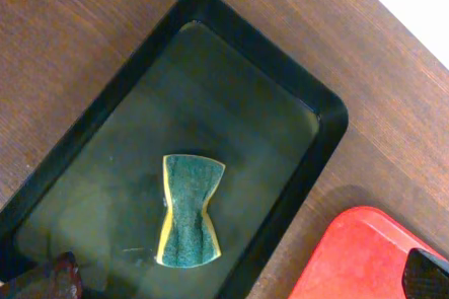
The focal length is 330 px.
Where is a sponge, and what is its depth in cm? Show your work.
Location: (188, 247)
Endpoints: (187, 268), (196, 156)
Apparent size = √((196 − 187)² + (268 − 156)²) = 112 px
Real size ≈ 9.2 cm
Depth = focal length × real size ÷ apparent size = 330 × 9.2 ÷ 112 = 27.1 cm
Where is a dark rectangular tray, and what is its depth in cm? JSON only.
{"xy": [210, 96], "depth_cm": 31.7}
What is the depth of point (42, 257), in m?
0.263
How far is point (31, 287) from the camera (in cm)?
7.4
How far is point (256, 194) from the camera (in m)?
0.320
